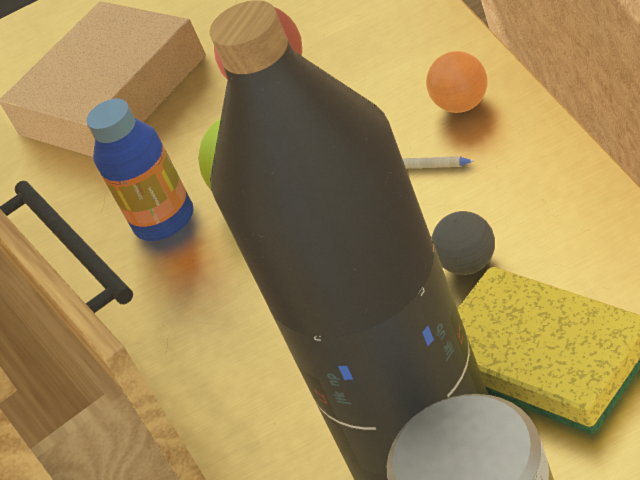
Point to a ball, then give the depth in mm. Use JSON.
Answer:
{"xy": [463, 242], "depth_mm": 881}

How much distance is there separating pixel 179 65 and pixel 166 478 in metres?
0.453

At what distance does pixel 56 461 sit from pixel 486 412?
0.218 m

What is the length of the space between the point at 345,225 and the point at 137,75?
50.6 cm

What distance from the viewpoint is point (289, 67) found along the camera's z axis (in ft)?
2.042

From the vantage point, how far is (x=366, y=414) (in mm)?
732

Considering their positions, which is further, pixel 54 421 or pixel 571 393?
pixel 54 421

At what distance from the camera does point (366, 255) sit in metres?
0.659

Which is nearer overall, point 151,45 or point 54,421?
point 54,421

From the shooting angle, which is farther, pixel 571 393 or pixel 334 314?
pixel 571 393

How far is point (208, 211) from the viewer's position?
40.53 inches

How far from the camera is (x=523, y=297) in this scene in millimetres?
848

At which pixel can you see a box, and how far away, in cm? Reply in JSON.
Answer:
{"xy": [102, 71], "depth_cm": 112.6}

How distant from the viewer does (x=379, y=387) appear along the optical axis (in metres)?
0.715

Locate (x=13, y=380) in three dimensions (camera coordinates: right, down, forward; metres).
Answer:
(-0.200, 0.092, 0.946)

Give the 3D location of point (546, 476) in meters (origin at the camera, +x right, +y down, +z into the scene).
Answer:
(0.106, 0.110, 0.675)

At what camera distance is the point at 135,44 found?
1138 mm

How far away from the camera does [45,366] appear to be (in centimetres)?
94.6

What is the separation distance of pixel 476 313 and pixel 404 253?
186mm
